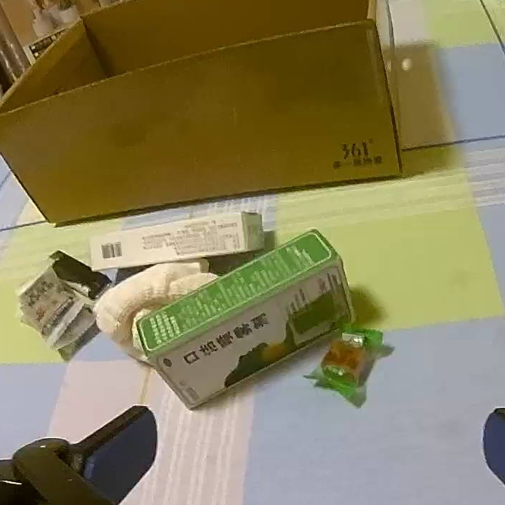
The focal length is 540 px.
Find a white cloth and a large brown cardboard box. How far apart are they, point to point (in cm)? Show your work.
White cloth: pixel (157, 285), depth ≈ 30.5 cm
Large brown cardboard box: pixel (243, 80), depth ≈ 34.0 cm
Gap in the image plane ≈ 14.6 cm
Depth gap = 34.0 - 30.5 = 3.5 cm
Distance = √(gap in the image plane² + depth gap²) = √(14.6² + 3.5²) = 15.0 cm
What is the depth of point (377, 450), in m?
0.265
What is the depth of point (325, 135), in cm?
37.4
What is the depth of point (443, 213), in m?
0.366
